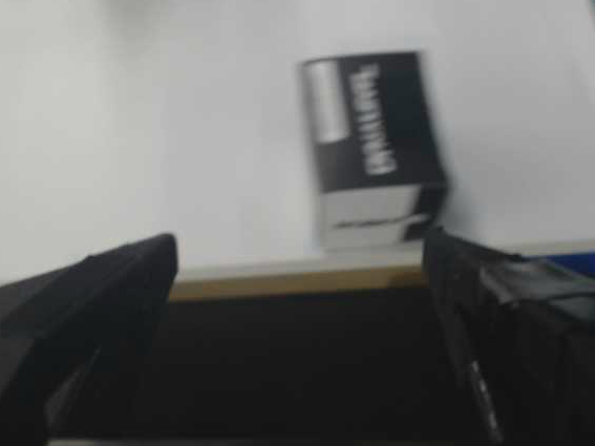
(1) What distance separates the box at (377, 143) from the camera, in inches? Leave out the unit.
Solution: 9.8
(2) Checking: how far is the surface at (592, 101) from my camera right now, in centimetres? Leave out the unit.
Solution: 32.6
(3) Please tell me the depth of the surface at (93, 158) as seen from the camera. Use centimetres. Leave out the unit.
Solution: 31.3
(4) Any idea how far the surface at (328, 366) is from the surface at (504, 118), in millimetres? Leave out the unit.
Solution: 161
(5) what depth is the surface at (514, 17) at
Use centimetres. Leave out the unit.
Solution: 34.6
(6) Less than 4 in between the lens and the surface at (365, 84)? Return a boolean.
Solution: False
